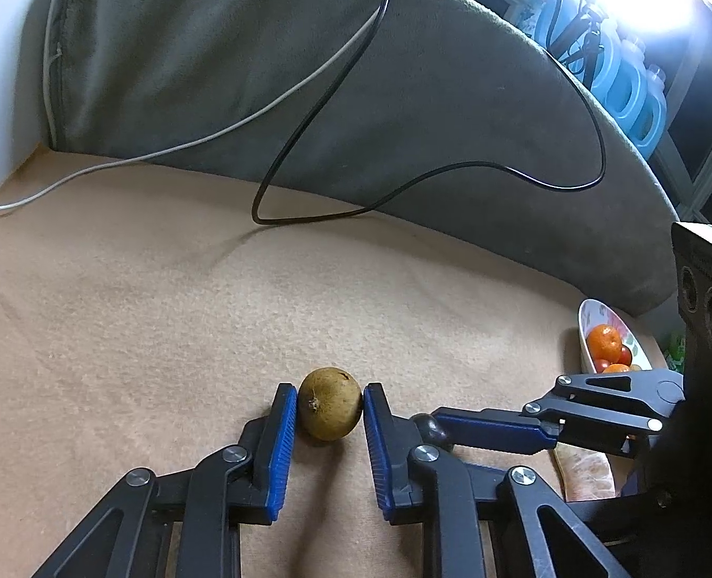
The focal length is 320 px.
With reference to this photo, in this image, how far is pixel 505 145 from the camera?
0.218m

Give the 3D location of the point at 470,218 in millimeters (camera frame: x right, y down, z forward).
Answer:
(102, -63, 270)

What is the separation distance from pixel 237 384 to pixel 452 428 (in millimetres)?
92

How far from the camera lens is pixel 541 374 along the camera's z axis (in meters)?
0.205

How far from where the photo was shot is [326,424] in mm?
108

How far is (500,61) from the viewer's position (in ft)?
0.550

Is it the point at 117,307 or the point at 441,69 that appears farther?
the point at 441,69

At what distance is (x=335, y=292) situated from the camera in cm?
17.7

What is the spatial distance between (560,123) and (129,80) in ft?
1.061

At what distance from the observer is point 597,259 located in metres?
0.315

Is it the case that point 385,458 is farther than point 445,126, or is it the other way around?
point 445,126

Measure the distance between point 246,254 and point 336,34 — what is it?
0.491 feet

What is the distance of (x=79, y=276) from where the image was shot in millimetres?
115

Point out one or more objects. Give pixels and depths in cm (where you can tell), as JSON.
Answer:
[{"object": "black cable", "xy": [294, 139]}, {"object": "white cable", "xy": [153, 155]}, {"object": "brown round fruit", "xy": [330, 405], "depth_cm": 10.9}, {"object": "dark fruit", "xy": [429, 427], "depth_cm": 12.3}, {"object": "tan cloth", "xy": [127, 328], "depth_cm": 11.3}, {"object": "grey sofa cushion", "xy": [283, 66], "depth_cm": 16.8}]

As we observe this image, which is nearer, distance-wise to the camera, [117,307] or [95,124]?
[117,307]

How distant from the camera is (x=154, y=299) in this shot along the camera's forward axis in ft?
0.420

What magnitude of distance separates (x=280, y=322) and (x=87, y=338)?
0.091m

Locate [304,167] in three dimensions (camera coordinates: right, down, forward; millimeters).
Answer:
(-37, -90, 226)
